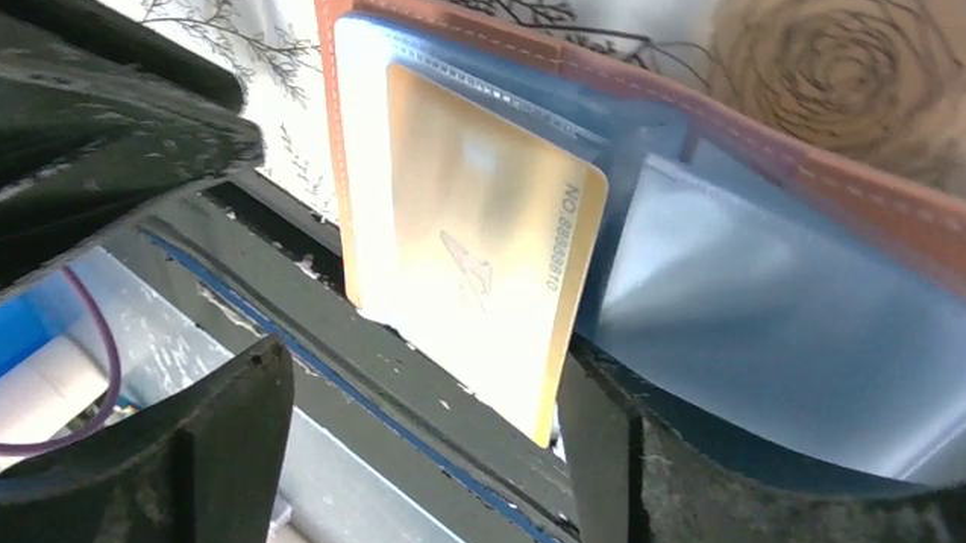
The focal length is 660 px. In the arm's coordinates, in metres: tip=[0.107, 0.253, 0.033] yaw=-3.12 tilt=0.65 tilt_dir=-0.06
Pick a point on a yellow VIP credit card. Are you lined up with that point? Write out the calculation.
Yellow VIP credit card: pixel (498, 197)
Spot straight below the gripper: (457, 310)
Offset right in the picture ≈ 0.007 m
Offset up in the picture ≈ 0.038 m
Picture right, in the arm's axes = (cos(yaw), sin(yaw)) = (cos(-3.12), sin(-3.12)) = (-1.000, -0.022)
Picture up, in the arm's axes = (-sin(yaw), cos(yaw)) = (0.022, -1.000)
Move = offset right × picture right + offset up × picture up = 0.007 × (-1.000, -0.022) + 0.038 × (0.022, -1.000) = (-0.006, -0.038) m
Target = tip + move = (0.107, 0.253) + (-0.006, -0.038) = (0.101, 0.215) m
Length of the move = √((-0.006)² + (-0.038)²) = 0.038 m
Lined up (within 0.02 m)? 0.038 ≥ 0.02, so no
